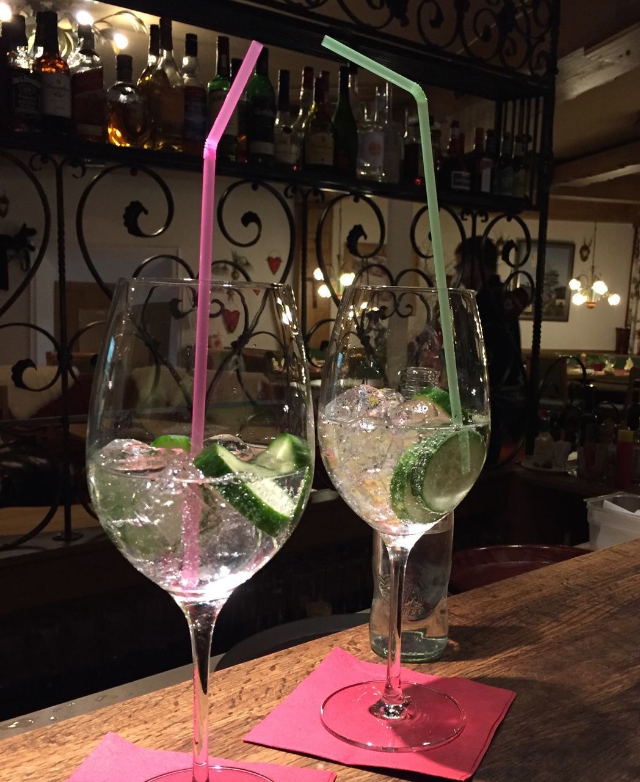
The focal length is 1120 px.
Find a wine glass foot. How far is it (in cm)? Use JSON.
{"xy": [394, 725], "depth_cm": 54.1}
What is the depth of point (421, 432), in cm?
53.1
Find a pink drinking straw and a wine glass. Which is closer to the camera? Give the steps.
Pink drinking straw: pixel (206, 303), depth ≈ 45.9 cm
Wine glass: pixel (399, 472), depth ≈ 52.6 cm
Comparison: 45.9 < 52.6
Closer: pink drinking straw
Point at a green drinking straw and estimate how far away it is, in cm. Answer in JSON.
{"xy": [431, 201], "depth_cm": 53.6}
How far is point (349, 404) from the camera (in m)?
0.558
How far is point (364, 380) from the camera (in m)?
0.564
